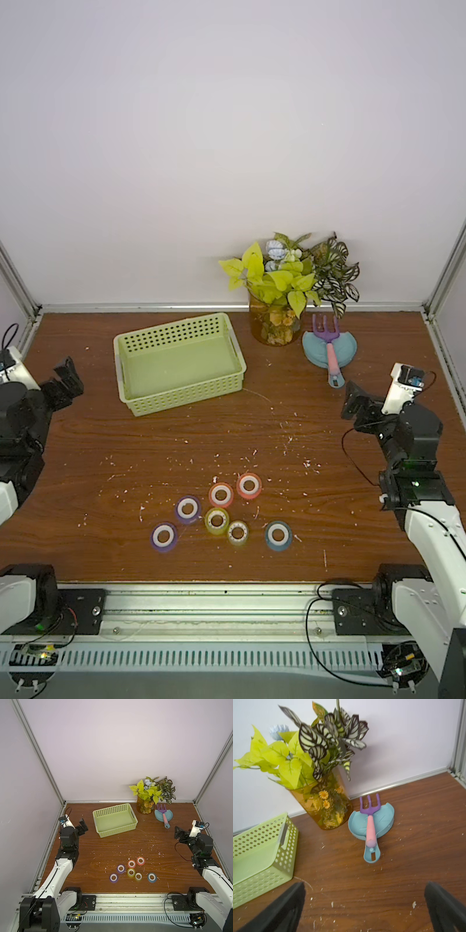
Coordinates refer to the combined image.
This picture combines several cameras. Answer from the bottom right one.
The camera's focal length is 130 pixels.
Input: Where does the light green storage box located at 247,880 sit laterally compared with the fingertips?
1: right by 11 inches
2: left by 11 inches
Output: 2
Input: In the approach direction, what's the distance between the fingertips and the light green storage box located at 247,880?
1: 19 inches
2: 3 inches
3: 10 inches
4: 6 inches
Output: 4
Input: Which way is the round blue dish located at 385,818 from the fingertips, left or right, and how far?
1: right by 3 inches
2: left by 3 inches
Output: 1
Input: Along the approach vector, what's the offset from the TCP to the round blue dish located at 385,818?
1: 7 inches
2: 11 inches
3: 18 inches
4: 29 inches
Output: 2
